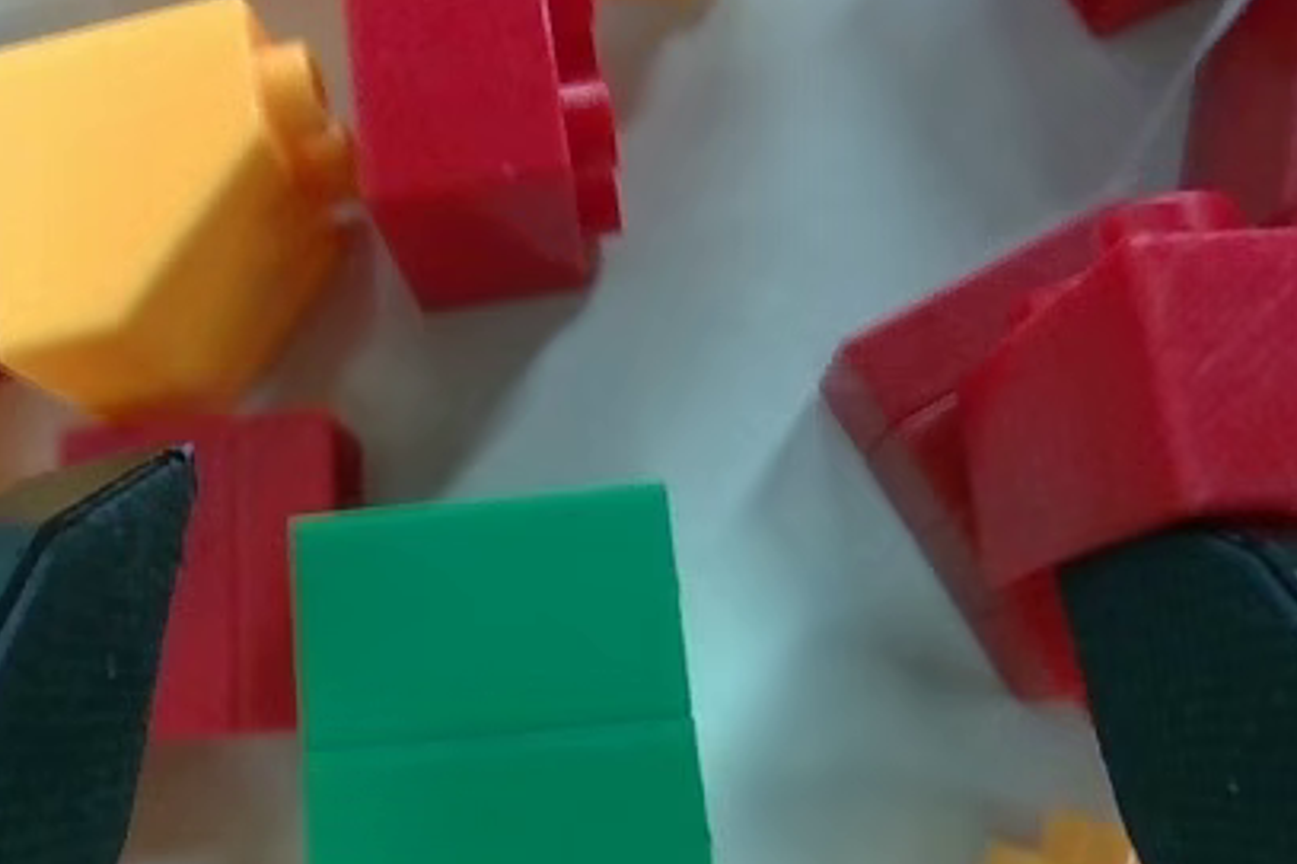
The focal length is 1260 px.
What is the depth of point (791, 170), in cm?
13.4
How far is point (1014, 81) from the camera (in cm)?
13.4
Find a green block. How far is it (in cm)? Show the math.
Location: (508, 830)
Endpoints: (304, 789), (694, 753)
Size in pixels = sqrt((694 - 304)**2 + (789 - 753)**2) = 392 px
True size ~ 3.0 cm
Distance from the camera = focal length * true size / size in pixels = 1260 * 3.0 / 392 = 9.6 cm
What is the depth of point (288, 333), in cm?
13.7
